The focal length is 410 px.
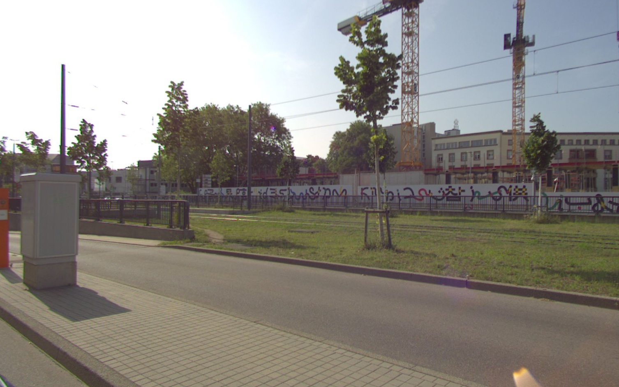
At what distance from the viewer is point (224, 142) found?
7881cm

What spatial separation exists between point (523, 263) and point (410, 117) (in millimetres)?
46237

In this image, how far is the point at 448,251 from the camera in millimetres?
9595

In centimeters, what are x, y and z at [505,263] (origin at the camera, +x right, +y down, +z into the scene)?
(391, 135, 793)

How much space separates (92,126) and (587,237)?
82.7 feet

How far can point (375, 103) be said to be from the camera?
10035 mm

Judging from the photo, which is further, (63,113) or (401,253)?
(63,113)

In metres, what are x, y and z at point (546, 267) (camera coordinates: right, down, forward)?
(4.37, 1.32, 7.31)

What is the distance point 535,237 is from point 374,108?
8097mm

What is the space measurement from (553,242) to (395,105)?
6.54 metres

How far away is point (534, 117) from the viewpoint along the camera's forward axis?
21600 mm

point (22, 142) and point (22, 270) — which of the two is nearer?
point (22, 270)

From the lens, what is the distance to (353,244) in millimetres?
10945

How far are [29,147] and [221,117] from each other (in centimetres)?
5120

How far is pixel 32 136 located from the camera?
31285mm

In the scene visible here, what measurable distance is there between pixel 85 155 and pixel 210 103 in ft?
186

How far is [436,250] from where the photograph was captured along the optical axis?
392 inches

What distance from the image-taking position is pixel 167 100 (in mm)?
17079

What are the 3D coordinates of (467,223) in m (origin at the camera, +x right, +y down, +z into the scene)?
(8.46, 1.53, 21.37)

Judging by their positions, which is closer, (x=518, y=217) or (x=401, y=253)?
(x=401, y=253)

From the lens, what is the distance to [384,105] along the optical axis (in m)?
9.86

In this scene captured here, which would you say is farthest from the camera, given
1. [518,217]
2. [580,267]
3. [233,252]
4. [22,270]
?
[518,217]

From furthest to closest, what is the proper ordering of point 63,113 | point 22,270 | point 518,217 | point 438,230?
point 63,113 > point 518,217 > point 438,230 > point 22,270
